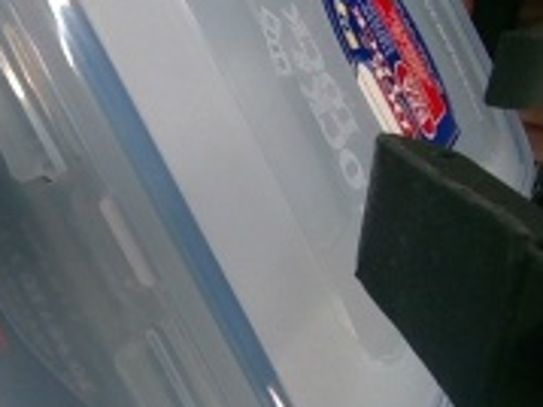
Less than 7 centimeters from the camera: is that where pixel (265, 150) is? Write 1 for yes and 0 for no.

0

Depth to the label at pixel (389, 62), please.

~14.6 centimeters

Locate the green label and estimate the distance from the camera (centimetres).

green label not visible

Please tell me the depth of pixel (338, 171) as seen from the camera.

~10.8 centimeters

